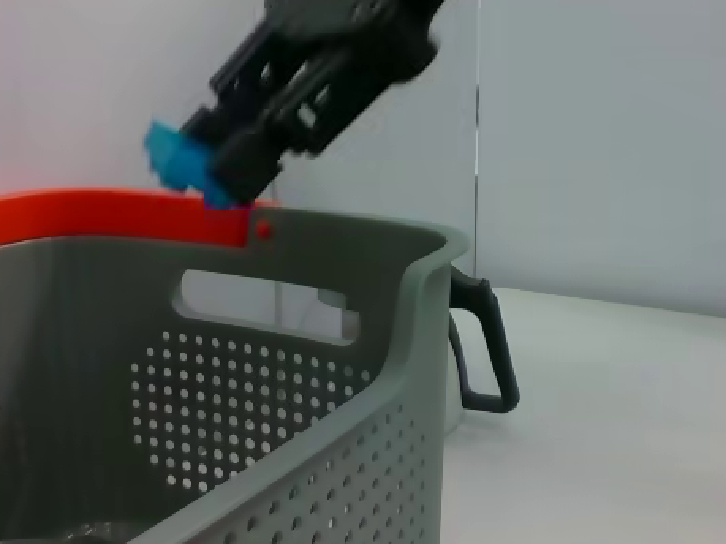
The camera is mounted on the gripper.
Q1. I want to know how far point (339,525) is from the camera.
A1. 32.1 centimeters

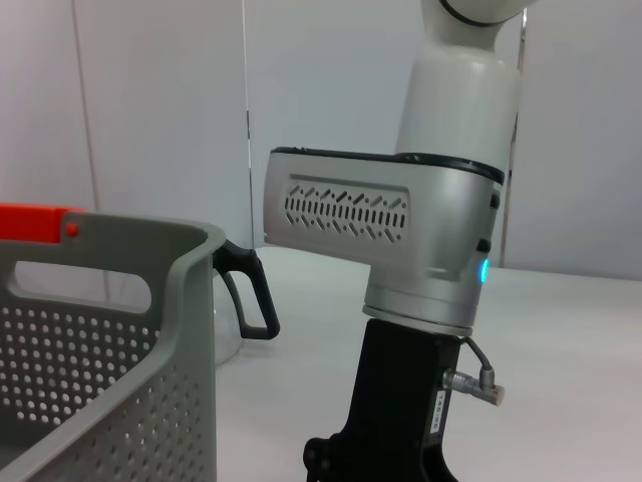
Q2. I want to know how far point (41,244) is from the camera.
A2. 40.3 centimeters

